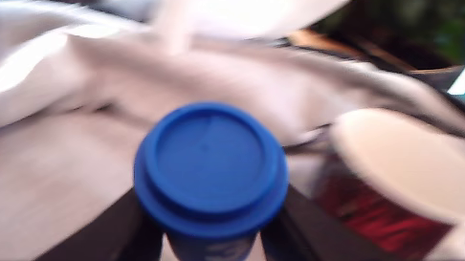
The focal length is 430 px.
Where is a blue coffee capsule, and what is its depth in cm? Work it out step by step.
Pixel: (211, 164)
Endpoints: (154, 126), (258, 230)
Size in the image = √((258 - 154)² + (230 - 126)²) = 147 px
Actual size ≈ 3.2 cm
Distance = focal length · actual size / size in the image = 430 · 3.2 / 147 = 9.4 cm
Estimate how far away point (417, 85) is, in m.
0.402
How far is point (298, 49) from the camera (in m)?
0.426
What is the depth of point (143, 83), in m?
0.306
